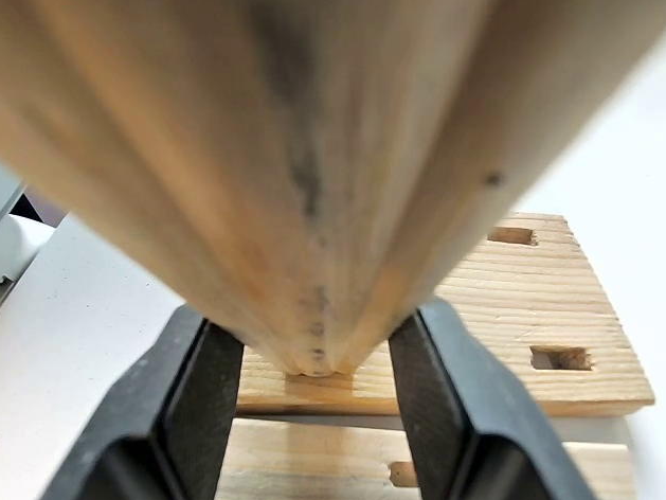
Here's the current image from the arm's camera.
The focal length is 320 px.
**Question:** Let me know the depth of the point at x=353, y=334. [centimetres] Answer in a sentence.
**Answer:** The point at x=353, y=334 is at a depth of 7.2 cm.

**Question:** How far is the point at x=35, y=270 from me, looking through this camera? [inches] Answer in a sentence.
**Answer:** From the viewpoint of this photo, the point at x=35, y=270 is 7.5 in away.

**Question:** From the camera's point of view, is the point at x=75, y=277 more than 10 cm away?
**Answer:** Yes.

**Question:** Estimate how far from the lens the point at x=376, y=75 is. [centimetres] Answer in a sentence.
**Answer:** Relative to the camera, the point at x=376, y=75 sits at a depth of 3.4 cm.

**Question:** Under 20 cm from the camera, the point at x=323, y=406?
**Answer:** Yes.

